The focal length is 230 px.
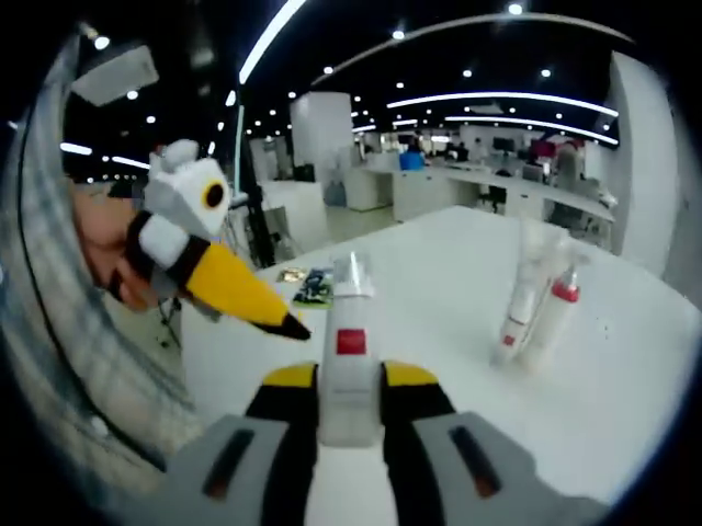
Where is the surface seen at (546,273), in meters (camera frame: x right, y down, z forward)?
(0.217, 0.013, 0.186)

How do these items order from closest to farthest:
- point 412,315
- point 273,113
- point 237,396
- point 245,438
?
point 245,438
point 237,396
point 412,315
point 273,113

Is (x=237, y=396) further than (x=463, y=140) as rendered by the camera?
No

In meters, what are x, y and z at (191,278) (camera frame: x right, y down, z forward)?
(-0.067, 0.007, 0.080)

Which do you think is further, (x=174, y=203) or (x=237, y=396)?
(x=237, y=396)

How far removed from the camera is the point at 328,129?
4.128 metres

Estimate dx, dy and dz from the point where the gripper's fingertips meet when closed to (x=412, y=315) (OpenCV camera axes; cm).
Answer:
(9.0, 3.2, 23.1)

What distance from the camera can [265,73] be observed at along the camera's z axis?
283.4 centimetres

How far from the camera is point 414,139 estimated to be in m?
4.750

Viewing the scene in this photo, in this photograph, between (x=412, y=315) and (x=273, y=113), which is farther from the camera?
(x=273, y=113)

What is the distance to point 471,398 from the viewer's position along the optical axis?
8.09 inches

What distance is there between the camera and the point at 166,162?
0.434ft

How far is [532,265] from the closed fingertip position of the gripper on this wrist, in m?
0.210

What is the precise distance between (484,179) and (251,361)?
2.813 metres

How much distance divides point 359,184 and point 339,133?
156.8 centimetres

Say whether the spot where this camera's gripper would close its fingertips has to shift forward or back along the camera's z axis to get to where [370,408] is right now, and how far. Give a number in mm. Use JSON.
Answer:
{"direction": "back", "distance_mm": 43}

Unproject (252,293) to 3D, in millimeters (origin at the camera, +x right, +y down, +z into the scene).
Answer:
(-43, 14, 93)

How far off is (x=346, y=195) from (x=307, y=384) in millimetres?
4252

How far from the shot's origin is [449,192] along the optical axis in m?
2.455

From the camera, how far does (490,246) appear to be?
573mm

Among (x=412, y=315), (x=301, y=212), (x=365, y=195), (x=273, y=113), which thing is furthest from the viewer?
(x=273, y=113)

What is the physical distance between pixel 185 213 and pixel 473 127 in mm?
6416

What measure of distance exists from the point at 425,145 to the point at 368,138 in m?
1.433

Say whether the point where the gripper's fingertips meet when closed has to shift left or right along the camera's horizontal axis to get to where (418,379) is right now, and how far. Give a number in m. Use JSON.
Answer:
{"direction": "right", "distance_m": 0.018}

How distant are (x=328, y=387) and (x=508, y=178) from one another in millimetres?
3595

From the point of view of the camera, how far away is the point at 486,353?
10.25 inches

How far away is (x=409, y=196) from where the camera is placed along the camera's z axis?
9.368 feet
